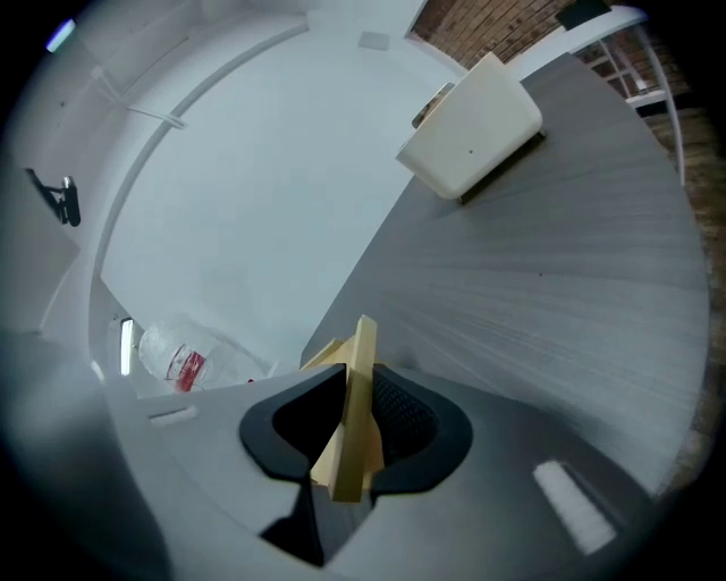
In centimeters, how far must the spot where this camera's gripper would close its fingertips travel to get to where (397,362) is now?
10.2

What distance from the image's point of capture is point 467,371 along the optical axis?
0.115 metres

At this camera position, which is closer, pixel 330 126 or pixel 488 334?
pixel 488 334

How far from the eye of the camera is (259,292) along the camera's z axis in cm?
63.8

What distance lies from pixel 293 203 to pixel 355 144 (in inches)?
15.34

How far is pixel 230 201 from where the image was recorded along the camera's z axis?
55.5 cm

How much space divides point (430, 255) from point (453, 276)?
7.4 centimetres

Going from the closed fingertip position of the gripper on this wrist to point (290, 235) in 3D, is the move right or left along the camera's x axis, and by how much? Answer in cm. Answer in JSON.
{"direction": "left", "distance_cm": 29.1}

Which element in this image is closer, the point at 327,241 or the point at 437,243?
the point at 437,243

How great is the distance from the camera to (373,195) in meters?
0.704

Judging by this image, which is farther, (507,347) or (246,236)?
(246,236)

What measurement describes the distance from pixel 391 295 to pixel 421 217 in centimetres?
19.8

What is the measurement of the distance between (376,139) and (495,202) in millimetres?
766

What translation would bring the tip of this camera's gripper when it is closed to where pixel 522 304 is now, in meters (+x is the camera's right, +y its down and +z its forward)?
(0.123, -0.038, -0.004)

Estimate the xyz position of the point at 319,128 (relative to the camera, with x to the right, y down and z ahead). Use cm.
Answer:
(-20.7, -69.2, 59.6)

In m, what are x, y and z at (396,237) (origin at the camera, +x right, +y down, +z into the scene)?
(0.079, -0.124, 0.438)

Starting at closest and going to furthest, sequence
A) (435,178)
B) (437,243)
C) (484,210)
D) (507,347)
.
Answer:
(507,347), (484,210), (435,178), (437,243)

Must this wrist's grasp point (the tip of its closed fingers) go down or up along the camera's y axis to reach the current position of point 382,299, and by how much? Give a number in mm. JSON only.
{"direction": "up", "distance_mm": 27}

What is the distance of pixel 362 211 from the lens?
70.2 cm

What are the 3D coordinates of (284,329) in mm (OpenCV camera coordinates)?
(-348, 189, 683)

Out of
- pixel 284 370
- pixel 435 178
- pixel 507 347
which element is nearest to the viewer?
pixel 507 347

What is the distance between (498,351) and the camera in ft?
0.336

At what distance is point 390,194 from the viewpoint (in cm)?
72.2

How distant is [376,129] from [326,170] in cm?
33.7

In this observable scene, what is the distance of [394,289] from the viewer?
0.299m

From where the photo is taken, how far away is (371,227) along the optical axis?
72.1 centimetres

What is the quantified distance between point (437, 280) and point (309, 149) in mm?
770
